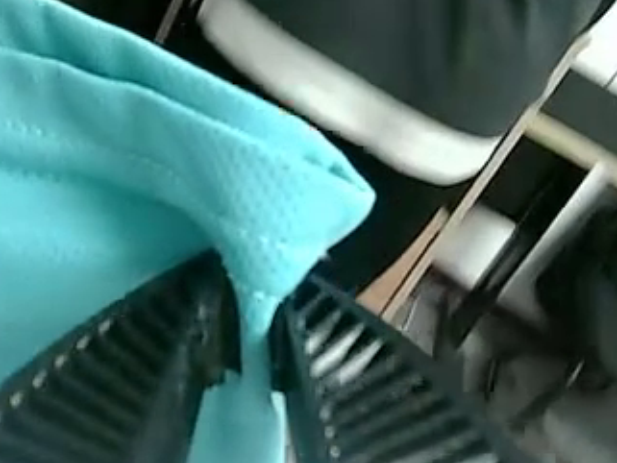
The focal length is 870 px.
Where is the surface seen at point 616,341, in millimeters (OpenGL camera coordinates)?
(596, -209, -1766)

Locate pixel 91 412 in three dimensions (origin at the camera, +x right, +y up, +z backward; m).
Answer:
(-0.024, -0.020, -0.100)

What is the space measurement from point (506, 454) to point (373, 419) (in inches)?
0.58

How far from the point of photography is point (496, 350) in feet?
7.269

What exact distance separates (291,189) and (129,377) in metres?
0.038

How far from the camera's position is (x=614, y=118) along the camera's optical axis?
5.876 ft

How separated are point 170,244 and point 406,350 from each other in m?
0.047

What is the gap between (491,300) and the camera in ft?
7.099

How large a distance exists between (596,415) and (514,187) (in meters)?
0.575

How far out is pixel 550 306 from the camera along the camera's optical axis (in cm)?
204.7

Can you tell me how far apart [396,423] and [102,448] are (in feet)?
0.106

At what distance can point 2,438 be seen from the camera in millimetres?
94

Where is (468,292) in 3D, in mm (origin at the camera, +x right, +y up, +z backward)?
(399, -151, -2242)

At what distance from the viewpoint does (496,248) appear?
2204 millimetres

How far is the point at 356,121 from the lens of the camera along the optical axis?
33.97 inches

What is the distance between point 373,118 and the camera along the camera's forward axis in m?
0.861

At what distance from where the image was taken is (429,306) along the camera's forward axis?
7.512 ft

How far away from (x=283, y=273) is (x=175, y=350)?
0.078 ft
